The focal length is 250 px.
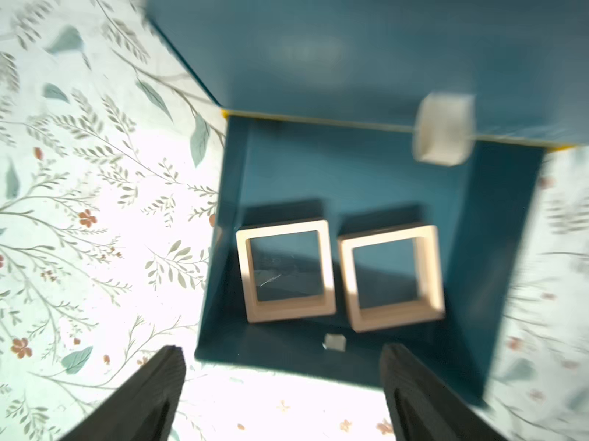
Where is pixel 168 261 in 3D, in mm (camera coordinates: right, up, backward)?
(-106, -32, -206)

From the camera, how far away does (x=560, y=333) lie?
0.680 feet

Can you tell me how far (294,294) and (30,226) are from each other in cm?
23.1

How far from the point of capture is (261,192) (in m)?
0.20

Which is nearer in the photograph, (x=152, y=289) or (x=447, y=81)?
(x=447, y=81)

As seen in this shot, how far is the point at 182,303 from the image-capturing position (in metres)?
0.21

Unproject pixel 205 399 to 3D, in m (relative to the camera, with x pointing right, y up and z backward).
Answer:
(-0.078, -0.147, -0.214)

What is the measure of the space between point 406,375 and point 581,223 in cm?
23.7

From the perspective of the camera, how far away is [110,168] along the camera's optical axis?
0.657 feet

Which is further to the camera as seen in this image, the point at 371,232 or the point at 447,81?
the point at 371,232

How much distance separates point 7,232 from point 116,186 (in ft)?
0.35

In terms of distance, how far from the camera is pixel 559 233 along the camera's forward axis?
7.88 inches

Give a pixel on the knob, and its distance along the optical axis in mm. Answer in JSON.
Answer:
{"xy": [332, 341], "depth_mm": 185}

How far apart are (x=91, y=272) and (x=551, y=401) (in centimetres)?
40.1

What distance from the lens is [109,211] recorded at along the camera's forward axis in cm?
20.3

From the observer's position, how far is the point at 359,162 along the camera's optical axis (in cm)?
19.5

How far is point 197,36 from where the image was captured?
0.240ft

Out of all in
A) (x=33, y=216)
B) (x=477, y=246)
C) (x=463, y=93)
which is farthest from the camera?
(x=33, y=216)
